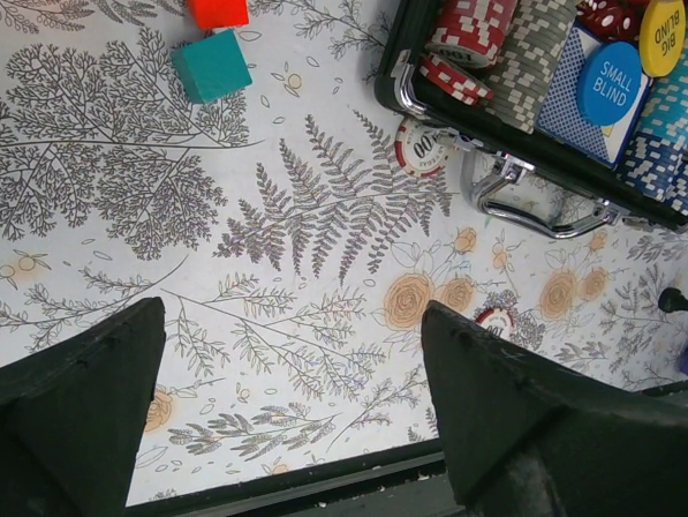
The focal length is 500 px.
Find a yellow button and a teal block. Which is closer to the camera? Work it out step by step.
Yellow button: pixel (665, 20), depth ≈ 30.5 cm
Teal block: pixel (210, 64), depth ≈ 21.4 cm
Compare the depths: 21.4 < 30.5
Answer: teal block
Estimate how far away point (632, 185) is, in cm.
33.5
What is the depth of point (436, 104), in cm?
25.3
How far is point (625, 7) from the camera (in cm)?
30.0
